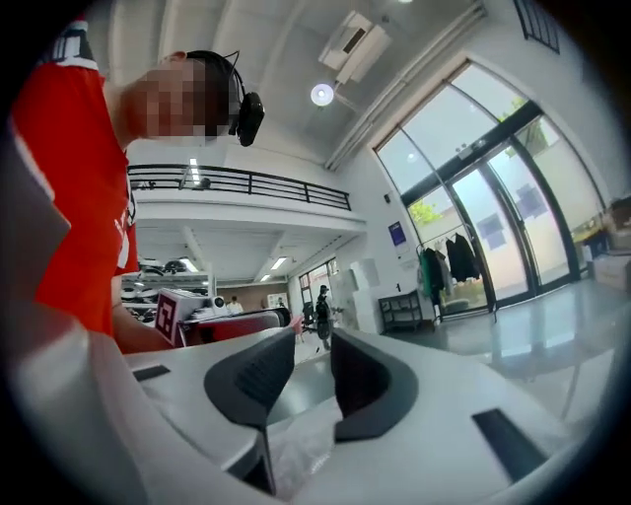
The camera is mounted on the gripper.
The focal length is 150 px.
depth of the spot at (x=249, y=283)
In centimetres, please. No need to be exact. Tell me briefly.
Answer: From the viewpoint of this photo, the spot at (x=249, y=283) is 585 cm away.
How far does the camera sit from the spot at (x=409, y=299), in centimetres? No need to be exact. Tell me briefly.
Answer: From where the picture was taken, the spot at (x=409, y=299) is about 220 cm away.
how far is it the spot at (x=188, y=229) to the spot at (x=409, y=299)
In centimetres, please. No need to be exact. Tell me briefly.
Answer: Between the spot at (x=188, y=229) and the spot at (x=409, y=299), the distance is 396 cm.
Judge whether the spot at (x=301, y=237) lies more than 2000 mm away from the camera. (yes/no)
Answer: Yes.
